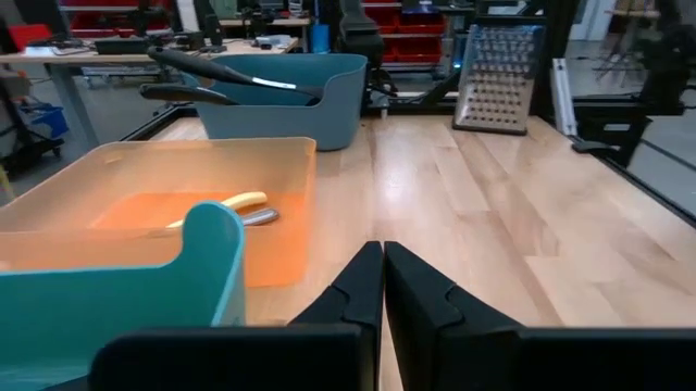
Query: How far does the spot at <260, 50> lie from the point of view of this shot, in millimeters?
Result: Roughly 2191 millimeters.
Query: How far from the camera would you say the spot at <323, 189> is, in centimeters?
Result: Roughly 46.2 centimeters.
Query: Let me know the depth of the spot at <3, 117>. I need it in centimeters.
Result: Roughly 262.4 centimeters.
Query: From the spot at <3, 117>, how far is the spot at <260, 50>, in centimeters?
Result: Roughly 211.3 centimeters.
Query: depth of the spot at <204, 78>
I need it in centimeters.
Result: Roughly 55.4 centimeters.
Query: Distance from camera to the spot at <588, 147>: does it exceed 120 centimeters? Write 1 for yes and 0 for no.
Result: 0
